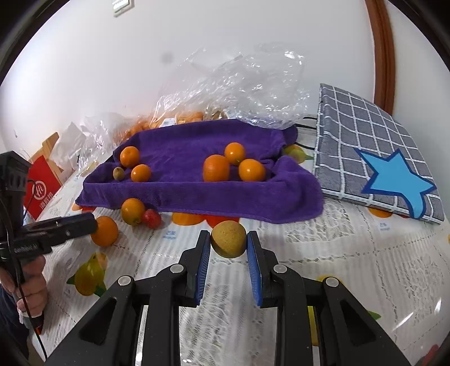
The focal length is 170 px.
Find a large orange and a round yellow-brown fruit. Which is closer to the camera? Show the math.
Large orange: at (104, 230), depth ≈ 16.3 cm
Round yellow-brown fruit: at (228, 239), depth ≈ 10.9 cm
Compare the depths: 10.9 < 16.3
Answer: round yellow-brown fruit
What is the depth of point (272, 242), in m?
0.157
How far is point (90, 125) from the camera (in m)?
0.328
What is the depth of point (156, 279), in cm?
6.6
